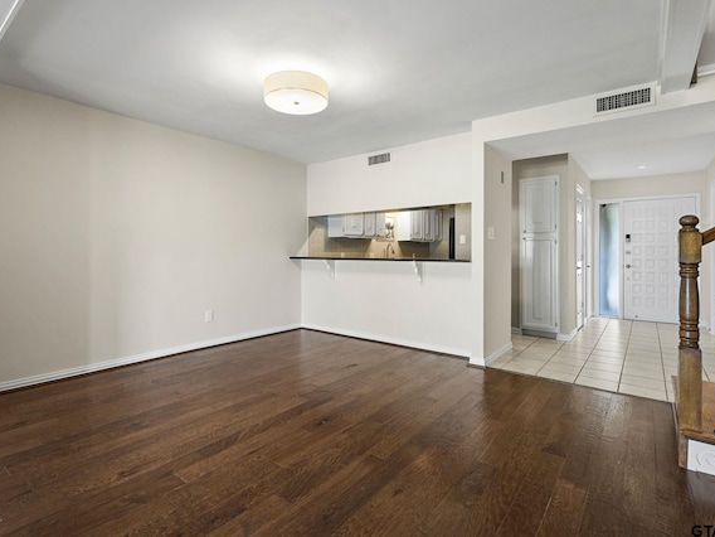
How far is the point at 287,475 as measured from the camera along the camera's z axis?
6.33 feet

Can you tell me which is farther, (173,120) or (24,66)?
(173,120)

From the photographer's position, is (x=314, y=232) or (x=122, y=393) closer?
(x=122, y=393)

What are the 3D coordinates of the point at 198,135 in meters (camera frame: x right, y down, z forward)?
(-1.80, -1.50, 4.33)

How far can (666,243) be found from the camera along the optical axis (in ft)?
21.0

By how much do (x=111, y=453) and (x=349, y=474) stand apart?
4.39 ft

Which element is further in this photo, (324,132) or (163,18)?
(324,132)

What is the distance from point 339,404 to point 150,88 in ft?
9.53

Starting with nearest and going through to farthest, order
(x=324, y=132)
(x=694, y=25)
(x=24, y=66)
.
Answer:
1. (x=694, y=25)
2. (x=24, y=66)
3. (x=324, y=132)

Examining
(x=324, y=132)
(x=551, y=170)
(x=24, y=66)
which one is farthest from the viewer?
(x=551, y=170)

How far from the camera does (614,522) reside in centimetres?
161

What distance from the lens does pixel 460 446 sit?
224 centimetres

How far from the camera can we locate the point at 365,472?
1972 millimetres

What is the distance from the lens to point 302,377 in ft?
11.3

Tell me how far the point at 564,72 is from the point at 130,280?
4.18 m

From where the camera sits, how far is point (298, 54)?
8.51 feet

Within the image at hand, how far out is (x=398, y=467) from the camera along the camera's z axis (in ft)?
6.64

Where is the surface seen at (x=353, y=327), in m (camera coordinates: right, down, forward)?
(-0.06, 0.79, 5.20)

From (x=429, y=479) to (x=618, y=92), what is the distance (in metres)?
3.15

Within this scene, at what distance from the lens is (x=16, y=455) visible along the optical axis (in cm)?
209

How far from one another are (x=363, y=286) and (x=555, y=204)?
275 centimetres

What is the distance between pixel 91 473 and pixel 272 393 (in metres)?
1.30

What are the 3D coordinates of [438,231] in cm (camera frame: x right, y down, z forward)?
(94, -43, 450)
